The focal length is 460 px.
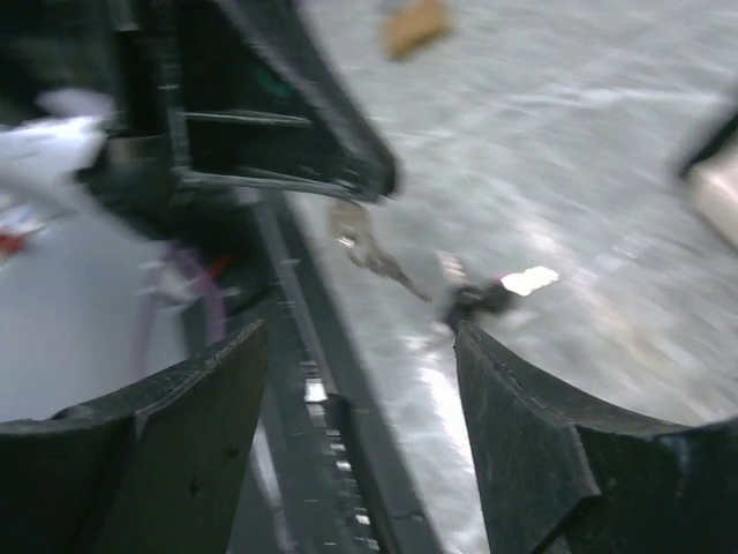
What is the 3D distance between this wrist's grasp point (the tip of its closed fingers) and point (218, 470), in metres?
0.061

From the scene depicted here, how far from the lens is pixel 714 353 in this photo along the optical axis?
0.249m

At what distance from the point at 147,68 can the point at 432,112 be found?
0.954 ft

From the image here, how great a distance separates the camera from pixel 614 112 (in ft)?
1.081

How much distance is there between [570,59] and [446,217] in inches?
6.45

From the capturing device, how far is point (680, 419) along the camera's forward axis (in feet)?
0.802

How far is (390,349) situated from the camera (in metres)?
0.344

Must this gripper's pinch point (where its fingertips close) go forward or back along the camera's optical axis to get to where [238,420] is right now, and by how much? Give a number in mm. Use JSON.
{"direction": "back", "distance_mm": 32}

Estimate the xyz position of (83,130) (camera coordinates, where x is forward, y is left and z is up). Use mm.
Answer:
(356, 233, 114)

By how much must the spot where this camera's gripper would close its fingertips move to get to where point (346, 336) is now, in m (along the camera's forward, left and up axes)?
(0.218, 0.020, -0.032)

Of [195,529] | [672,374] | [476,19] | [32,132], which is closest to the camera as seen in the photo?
[195,529]

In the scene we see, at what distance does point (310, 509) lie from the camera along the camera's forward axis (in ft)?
1.060

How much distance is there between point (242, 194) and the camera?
49.1 centimetres

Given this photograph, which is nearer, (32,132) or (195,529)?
(195,529)

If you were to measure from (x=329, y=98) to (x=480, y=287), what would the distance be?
207mm

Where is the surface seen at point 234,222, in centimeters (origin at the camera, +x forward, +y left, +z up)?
(47.0, 14.8, 5.4)

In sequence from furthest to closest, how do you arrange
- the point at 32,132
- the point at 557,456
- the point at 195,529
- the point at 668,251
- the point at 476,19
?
the point at 476,19
the point at 32,132
the point at 668,251
the point at 195,529
the point at 557,456

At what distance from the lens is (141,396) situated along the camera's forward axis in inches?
3.35

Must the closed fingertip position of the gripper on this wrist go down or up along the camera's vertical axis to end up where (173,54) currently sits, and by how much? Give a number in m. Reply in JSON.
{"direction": "up", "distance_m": 0.095}

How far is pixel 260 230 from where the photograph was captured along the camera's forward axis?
46.1cm

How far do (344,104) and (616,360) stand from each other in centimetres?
22.1

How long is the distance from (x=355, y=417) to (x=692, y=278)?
0.784ft

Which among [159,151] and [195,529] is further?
[159,151]

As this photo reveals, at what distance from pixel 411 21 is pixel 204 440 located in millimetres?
463

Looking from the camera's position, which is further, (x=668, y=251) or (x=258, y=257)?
(x=258, y=257)

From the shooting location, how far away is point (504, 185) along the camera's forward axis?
0.350 metres

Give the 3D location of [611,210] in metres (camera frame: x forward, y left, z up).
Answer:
(0.305, -0.159, 0.043)
